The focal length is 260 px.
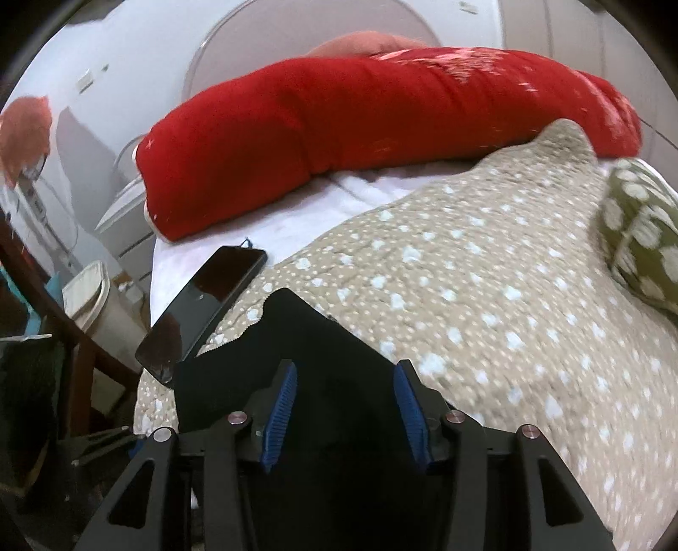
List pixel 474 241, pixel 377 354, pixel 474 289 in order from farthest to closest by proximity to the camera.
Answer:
pixel 474 241
pixel 474 289
pixel 377 354

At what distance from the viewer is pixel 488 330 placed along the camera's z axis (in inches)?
6.52

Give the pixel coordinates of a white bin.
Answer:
(86, 296)

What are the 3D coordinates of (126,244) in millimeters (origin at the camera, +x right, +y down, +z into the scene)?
(-804, -213, 716)

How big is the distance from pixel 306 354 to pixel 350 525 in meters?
0.104

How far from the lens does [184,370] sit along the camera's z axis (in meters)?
0.155

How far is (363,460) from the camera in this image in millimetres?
114

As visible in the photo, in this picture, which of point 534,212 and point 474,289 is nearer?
point 474,289

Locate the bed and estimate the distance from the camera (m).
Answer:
(296, 237), 0.271 m

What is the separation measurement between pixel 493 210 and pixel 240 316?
287 millimetres

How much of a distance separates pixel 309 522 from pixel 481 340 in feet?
0.512

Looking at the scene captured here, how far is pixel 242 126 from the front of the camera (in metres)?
0.218

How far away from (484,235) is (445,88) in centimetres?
19.8

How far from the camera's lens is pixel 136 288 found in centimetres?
95.1

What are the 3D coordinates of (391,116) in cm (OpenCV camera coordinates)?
(5.9, -21.4, 24.5)

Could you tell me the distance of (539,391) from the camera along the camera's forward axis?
130 millimetres

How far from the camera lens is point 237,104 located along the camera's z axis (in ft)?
0.677

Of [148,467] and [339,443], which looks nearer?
[148,467]

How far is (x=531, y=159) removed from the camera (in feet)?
0.899
